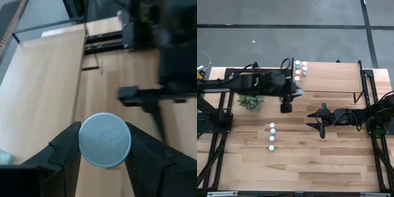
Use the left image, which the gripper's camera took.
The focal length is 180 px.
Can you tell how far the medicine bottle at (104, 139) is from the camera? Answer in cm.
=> Looks like 8.4 centimeters.
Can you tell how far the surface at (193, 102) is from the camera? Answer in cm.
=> 43.3 centimeters, roughly.
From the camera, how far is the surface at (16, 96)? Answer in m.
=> I'd estimate 0.373 meters.
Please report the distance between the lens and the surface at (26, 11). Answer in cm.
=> The camera is 278.3 centimeters from the surface at (26, 11).
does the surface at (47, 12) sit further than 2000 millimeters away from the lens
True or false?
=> True
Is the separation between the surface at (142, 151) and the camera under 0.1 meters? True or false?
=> True
